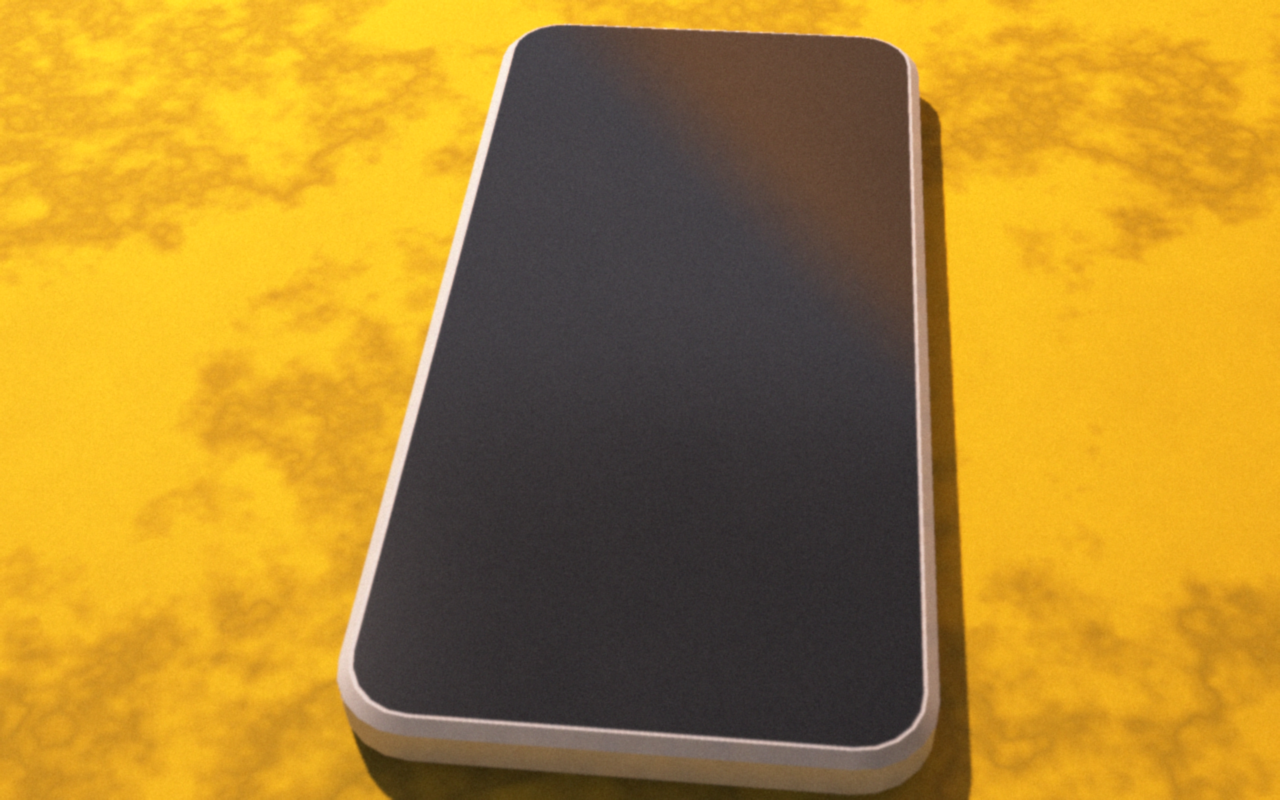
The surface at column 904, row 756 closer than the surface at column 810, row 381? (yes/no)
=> yes
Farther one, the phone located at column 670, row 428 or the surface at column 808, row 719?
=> phone located at column 670, row 428
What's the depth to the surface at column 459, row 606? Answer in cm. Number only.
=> 19.5
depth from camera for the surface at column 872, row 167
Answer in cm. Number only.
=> 25.3
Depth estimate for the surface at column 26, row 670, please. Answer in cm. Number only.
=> 20.0
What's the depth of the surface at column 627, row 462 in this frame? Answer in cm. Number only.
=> 21.1
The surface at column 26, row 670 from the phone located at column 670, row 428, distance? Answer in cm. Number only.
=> 8.4
